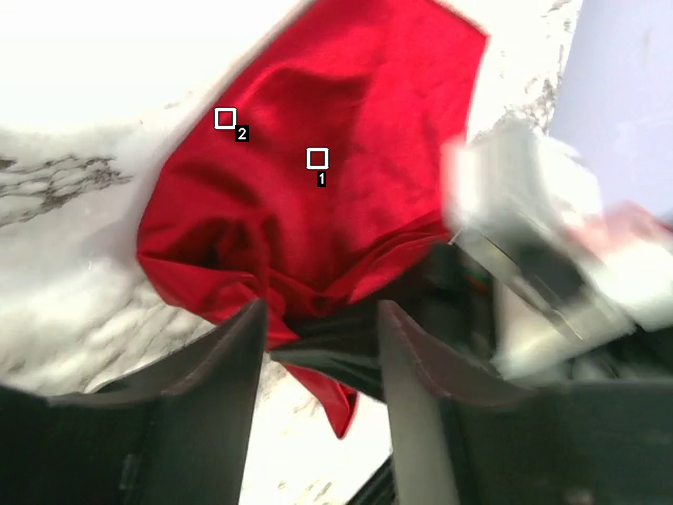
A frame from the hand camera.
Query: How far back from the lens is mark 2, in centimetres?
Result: 17 cm
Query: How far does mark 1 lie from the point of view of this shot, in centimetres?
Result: 22 cm
